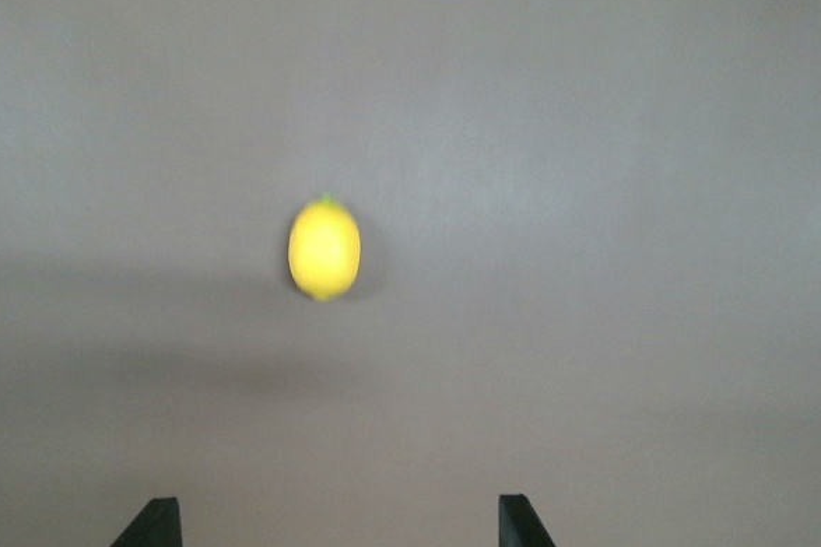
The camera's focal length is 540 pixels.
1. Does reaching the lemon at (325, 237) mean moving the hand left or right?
Left
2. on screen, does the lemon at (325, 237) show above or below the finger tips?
Above
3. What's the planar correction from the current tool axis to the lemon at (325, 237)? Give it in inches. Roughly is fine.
Left: 1 in, then up: 3 in
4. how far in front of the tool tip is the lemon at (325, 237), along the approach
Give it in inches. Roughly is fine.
Roughly 12 in
